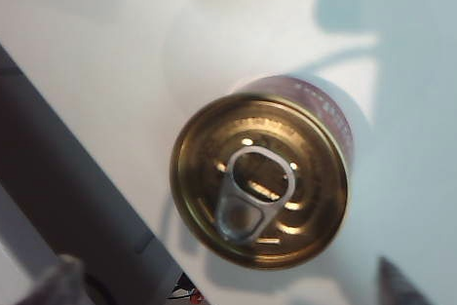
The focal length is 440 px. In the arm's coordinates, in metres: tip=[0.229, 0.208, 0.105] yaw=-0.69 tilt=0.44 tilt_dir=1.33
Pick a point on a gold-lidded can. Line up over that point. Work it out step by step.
Gold-lidded can: pixel (261, 159)
Going straight down, the gripper lands at: (262, 210)
Offset right in the picture ≈ -0.001 m
Offset up in the picture ≈ 0.014 m
Picture right, in the arm's axes = (cos(yaw), sin(yaw)) = (cos(-0.69), sin(-0.69)) = (0.771, -0.637)
Picture up, in the arm's axes = (-sin(yaw), cos(yaw)) = (0.637, 0.771)
Move = offset right × picture right + offset up × picture up = -0.001 × (0.771, -0.637) + 0.014 × (0.637, 0.771) = (0.008, 0.011) m
New position = tip + move = (0.229, 0.208) + (0.008, 0.011) = (0.237, 0.219) m
Length of the move = √(0.008² + 0.011²) = 0.014 m
Lined up already (within 0.02 m)? 0.014 < 0.02, so yes
